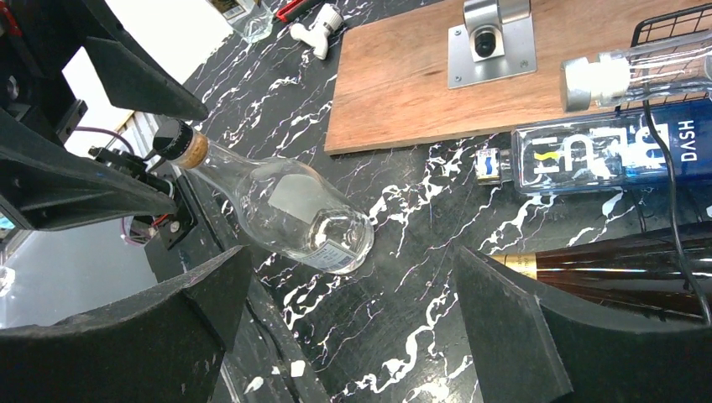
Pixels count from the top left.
To centre the blue-label bottle at column 604, row 156 in the next shot, should the wrist yaw left or right?
A. left
B. right
B
If the goal is to get the blue-label bottle at column 604, row 156 farther from the photo's vertical midline, should I tap its right or left side?
A. left
B. right
A
In a 180-degree rotated copy of this photo, is the gripper to the left of the wine bottle at column 621, row 267?
A. no
B. yes
A
If you push the wine bottle at column 621, row 267 toward the centre of the photo, on which side of it are you, left or right?
A. right
B. left
A
